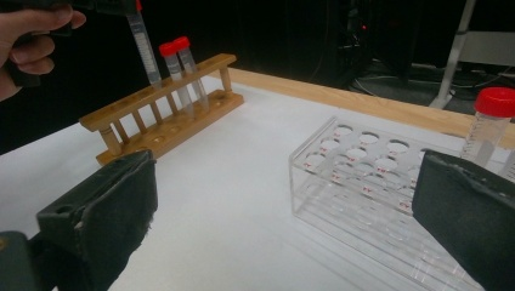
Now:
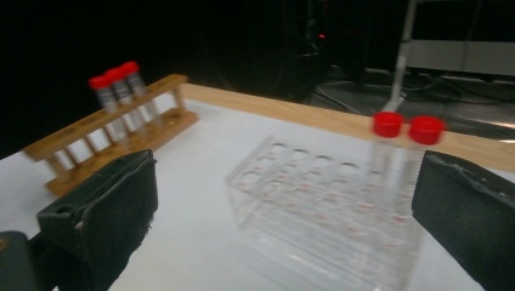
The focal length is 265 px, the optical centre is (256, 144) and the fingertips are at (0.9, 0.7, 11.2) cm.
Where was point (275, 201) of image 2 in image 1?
[345, 185]
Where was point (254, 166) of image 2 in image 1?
[319, 147]
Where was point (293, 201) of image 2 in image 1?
[366, 186]
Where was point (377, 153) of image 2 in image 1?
[472, 138]
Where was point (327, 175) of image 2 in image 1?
[404, 160]
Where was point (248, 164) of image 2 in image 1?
[311, 144]
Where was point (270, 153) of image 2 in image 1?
[335, 134]
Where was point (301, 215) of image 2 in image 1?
[376, 201]
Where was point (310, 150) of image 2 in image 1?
[381, 134]
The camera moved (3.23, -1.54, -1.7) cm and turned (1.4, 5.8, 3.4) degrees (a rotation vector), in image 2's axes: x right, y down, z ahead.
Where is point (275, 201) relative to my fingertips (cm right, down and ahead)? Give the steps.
Match in image 1: (345, 185)
Lens distortion: small
Corrected for the turn = (345, 185) rotated by (-1.4, -5.8, -3.4) degrees = (319, 186)
Disparity in x = 319 - 275 = 44 px
Pixels from centre = 319 - 256 = 63 px
Depth = (focal length * move right - pixels from centre * move ahead) / disparity = (265 * 3.23 - 63 * (-1.7)) / 44 = (855.95 - (-107.1)) / 44 = 963.05 / 44 = 21.9 cm
Right of the camera = (x - centre x) * depth / focal length = (275 - 256) * 21.9 / 265 = 1.6 cm
Down from the camera = (y - centre y) * depth / focal length = (201 - 144) * 21.9 / 265 = 4.7 cm
From the fingertips = (right, down, depth) - fingertips = (1.6, 4.7, 21.9) - (0.9, 0.7, 11.2) = (0.7, 4.0, 10.7) cm
Would closing now pinch that exact spot? no
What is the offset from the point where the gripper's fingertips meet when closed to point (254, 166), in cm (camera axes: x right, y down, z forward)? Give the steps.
Match in image 1: (319, 147)
Lens distortion: small
Corrected for the turn = (319, 147) rotated by (-1.4, -5.8, -3.4) degrees = (292, 150)
Disparity in x = 292 - 254 = 38 px
Pixels from centre = 292 - 256 = 36 px
Depth = (focal length * move right - pixels from centre * move ahead) / disparity = (265 * 3.23 - 36 * (-1.7)) / 38 = (855.95 - (-61.2)) / 38 = 917.15 / 38 = 24.1 cm
Right of the camera = (x - centre x) * depth / focal length = (254 - 256) * 24.1 / 265 = -0.2 cm
Down from the camera = (y - centre y) * depth / focal length = (166 - 144) * 24.1 / 265 = 2.0 cm
From the fingertips = (right, down, depth) - fingertips = (-0.2, 2.0, 24.1) - (0.9, 0.7, 11.2) = (-1.1, 1.3, 12.9) cm
Would closing now pinch that exact spot? no
